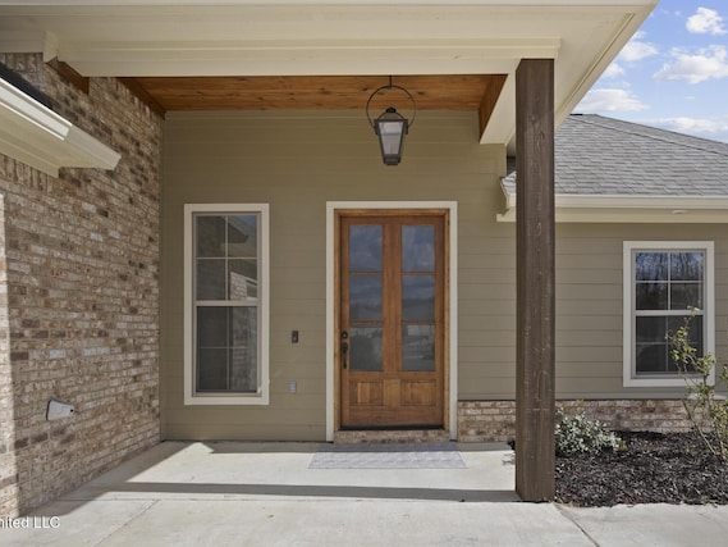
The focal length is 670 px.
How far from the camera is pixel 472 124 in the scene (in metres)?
6.79

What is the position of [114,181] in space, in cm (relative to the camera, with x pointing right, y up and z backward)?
(-210, 78, -566)

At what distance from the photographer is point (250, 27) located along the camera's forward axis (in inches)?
173

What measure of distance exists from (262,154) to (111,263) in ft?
6.40

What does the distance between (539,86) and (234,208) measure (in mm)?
3325

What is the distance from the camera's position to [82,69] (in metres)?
4.94

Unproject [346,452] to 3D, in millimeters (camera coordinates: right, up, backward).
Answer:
(-165, -1649, -6206)

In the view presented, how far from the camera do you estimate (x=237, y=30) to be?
444 centimetres

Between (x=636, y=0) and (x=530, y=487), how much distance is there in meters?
3.15

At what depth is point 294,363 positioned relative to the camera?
6.68 m

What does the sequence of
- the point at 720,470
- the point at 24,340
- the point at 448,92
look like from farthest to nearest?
the point at 448,92, the point at 720,470, the point at 24,340

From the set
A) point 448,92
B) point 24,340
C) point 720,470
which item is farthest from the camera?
point 448,92

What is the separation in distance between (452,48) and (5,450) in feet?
12.8

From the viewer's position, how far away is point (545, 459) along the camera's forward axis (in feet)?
15.0

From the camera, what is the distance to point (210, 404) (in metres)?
6.65

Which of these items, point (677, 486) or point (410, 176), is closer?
point (677, 486)

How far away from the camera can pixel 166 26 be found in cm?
438

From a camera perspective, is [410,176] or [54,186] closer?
[54,186]

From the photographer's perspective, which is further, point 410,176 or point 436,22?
point 410,176

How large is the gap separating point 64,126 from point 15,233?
2.46 feet

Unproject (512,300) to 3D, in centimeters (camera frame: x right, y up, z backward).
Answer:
(149, -27, -679)

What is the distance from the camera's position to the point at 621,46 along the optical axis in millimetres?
4561

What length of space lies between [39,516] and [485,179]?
4825 mm
